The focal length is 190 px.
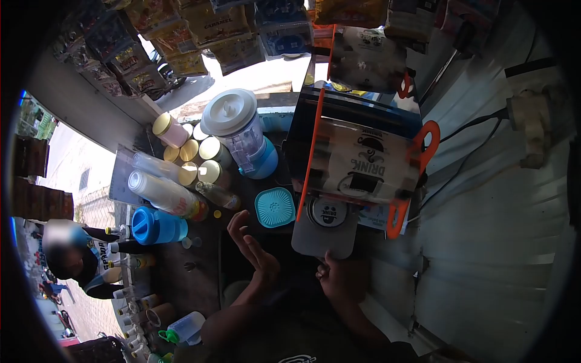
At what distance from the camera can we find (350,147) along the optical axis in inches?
7.59

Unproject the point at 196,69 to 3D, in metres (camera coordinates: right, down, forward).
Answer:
(-0.219, -0.249, 0.305)

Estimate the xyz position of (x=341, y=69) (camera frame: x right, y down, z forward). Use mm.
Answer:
(76, -194, 270)

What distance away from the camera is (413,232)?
1.847 ft

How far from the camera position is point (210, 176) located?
1.881 feet

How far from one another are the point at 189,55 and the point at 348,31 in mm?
300

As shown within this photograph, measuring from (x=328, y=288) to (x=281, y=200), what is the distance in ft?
1.14

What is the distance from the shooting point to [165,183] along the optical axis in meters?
0.43

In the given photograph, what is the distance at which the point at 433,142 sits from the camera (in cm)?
16.0

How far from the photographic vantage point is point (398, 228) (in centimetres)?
21.3

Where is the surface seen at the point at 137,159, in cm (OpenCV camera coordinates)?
(-49.5, -7.6, 41.7)

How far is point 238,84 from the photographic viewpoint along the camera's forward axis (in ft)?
6.09

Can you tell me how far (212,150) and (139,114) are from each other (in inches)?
15.08

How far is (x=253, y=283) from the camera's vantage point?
33.9cm

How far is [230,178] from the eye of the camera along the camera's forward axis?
26.77 inches

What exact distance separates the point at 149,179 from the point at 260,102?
488 millimetres
